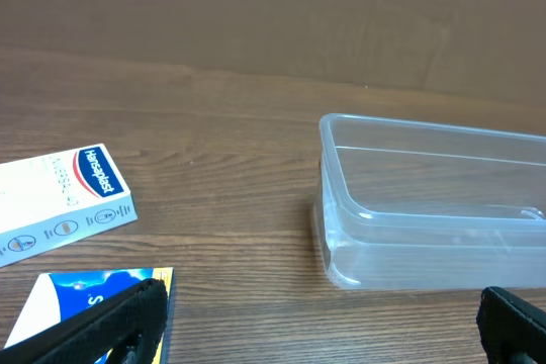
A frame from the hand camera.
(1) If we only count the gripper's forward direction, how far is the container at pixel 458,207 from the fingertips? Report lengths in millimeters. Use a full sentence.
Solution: In the pointing direction, the distance still to close between the jaws and the container at pixel 458,207 is 268 millimeters.
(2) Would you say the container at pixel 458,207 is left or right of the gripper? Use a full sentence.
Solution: Aligning the TCP with the container at pixel 458,207 requires a shift to the right.
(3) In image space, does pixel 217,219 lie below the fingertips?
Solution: No.
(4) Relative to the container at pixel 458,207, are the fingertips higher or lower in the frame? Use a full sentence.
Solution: In the frame, the fingertips appear lower than the container at pixel 458,207.
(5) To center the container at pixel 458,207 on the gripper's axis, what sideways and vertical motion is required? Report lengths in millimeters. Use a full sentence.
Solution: Move the gripper 163 millimeters to the right and 126 millimeters down.
